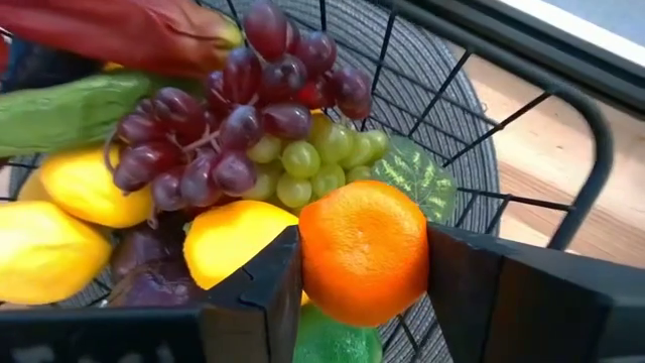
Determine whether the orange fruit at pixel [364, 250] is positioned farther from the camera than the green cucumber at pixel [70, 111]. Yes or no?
no

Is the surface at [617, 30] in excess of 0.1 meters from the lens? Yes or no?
yes

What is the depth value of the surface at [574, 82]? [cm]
about 22.1 centimeters

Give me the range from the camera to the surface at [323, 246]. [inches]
about 3.6 inches

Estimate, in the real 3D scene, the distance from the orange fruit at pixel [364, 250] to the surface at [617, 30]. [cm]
about 25.2 centimeters

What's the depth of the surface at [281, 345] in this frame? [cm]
about 7.2 centimeters

